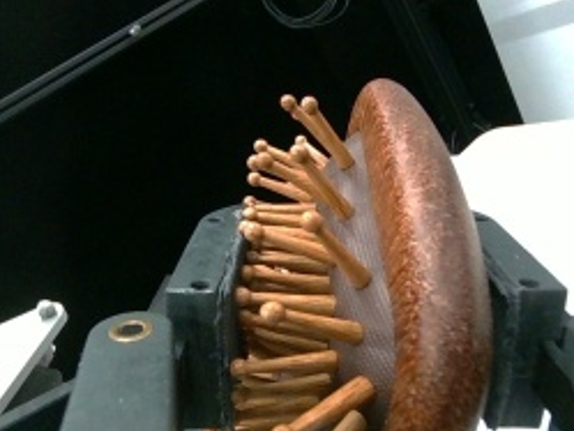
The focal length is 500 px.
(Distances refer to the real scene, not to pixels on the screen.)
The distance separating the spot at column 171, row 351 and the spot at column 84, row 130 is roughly 1.27 metres.
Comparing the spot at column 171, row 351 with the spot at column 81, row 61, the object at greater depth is the spot at column 81, row 61.
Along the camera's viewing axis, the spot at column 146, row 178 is 1.31 metres out.
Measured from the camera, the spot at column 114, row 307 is 1.31 metres away.
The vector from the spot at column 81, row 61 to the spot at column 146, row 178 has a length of 0.32 metres.
